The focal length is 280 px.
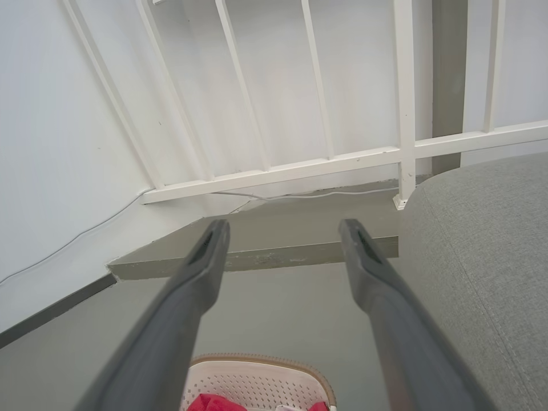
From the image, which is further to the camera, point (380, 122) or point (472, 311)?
point (380, 122)

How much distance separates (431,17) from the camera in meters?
0.776

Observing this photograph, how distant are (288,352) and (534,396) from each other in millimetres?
472

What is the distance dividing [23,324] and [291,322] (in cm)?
85.8

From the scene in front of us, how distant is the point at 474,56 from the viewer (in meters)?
0.745

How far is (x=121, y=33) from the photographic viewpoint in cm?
77.8

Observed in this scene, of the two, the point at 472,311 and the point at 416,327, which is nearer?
the point at 416,327

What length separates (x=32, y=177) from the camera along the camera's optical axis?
76.2 cm

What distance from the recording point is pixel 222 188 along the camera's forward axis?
0.877 meters

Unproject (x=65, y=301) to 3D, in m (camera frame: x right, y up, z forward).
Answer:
(-0.681, -0.316, 0.901)

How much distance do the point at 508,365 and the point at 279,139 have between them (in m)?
0.905

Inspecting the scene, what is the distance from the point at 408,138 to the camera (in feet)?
2.338

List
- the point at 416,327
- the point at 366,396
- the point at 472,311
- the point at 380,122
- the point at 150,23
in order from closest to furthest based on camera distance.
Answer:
1. the point at 416,327
2. the point at 472,311
3. the point at 366,396
4. the point at 150,23
5. the point at 380,122

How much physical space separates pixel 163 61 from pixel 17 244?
66.9 cm

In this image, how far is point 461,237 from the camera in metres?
0.316

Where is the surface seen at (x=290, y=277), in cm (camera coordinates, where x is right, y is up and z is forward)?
(4.8, -20.0, 77.2)

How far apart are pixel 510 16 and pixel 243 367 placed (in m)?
0.949

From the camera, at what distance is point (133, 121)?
2.787 ft

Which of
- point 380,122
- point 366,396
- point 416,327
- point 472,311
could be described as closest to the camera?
point 416,327

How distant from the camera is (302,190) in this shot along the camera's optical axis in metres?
1.053

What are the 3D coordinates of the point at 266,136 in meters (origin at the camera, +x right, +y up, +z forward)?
(-0.026, 0.254, 1.020)

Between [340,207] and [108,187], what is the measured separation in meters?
0.738

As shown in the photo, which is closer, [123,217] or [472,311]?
[472,311]
